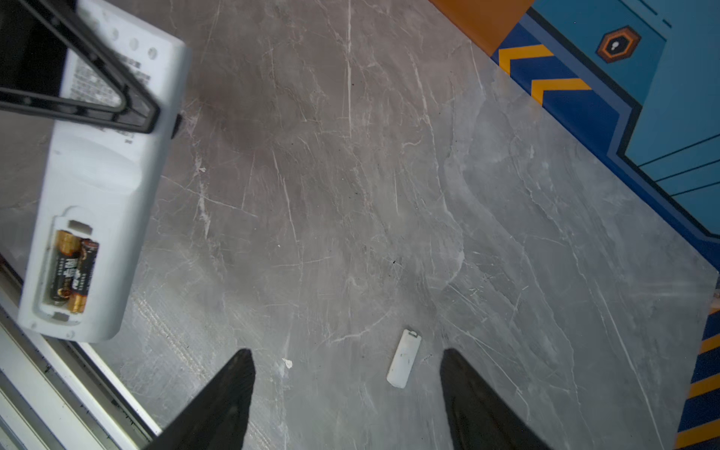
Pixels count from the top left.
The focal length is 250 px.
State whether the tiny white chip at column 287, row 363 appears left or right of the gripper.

left

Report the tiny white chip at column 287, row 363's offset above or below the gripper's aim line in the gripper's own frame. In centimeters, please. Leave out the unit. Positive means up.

-18.3

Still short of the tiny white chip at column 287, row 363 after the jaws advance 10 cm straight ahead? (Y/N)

Y

